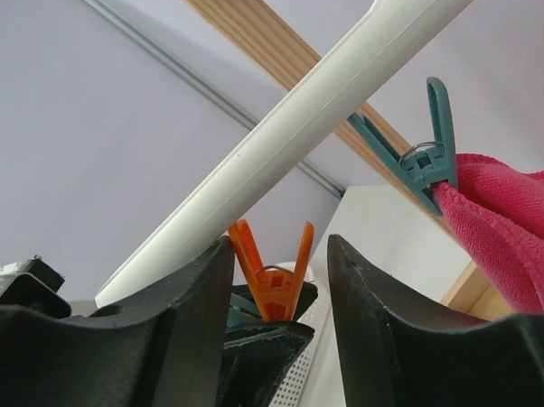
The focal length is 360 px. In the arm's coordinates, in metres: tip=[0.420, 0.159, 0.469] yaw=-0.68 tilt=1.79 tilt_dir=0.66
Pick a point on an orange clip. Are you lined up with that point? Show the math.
Orange clip: at (272, 276)
Spot straight below the gripper: (280, 241)
Offset right in the image ≈ -0.015 m
Offset up in the image ≈ -0.003 m
Image right, in the arm's axes = (cos(yaw), sin(yaw)) = (cos(-0.68), sin(-0.68)) = (0.778, -0.629)
Image up, in the arm's axes = (-sin(yaw), cos(yaw)) = (0.629, 0.778)
Move = offset right × image right + offset up × image up = -0.015 × (0.778, -0.629) + (-0.003) × (0.629, 0.778) = (-0.014, 0.007) m
New position = tip + move = (0.420, 0.159) + (-0.014, 0.007) = (0.406, 0.166) m
Length of the move = √((-0.014)² + 0.007²) = 0.016 m
Lined up (within 0.02 m)? 0.016 < 0.02, so yes
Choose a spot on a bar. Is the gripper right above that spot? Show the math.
Bar: at (307, 119)
Spot straight below the gripper: (280, 241)
Offset right in the image ≈ 0.046 m
Offset up in the image ≈ -0.005 m (measured parallel to the ground, though from here the point appears above the landing spot)
Image right, in the arm's axes = (cos(yaw), sin(yaw)) = (cos(-0.68), sin(-0.68)) = (0.778, -0.629)
Image up, in the arm's axes = (-sin(yaw), cos(yaw)) = (0.629, 0.778)
Move = offset right × image right + offset up × image up = 0.046 × (0.778, -0.629) + (-0.005) × (0.629, 0.778) = (0.033, -0.033) m
New position = tip + move = (0.420, 0.159) + (0.033, -0.033) = (0.453, 0.126) m
Length of the move = √(0.033² + (-0.033)²) = 0.047 m
Lined up (within 0.02 m)? 0.047 ≥ 0.02, so no
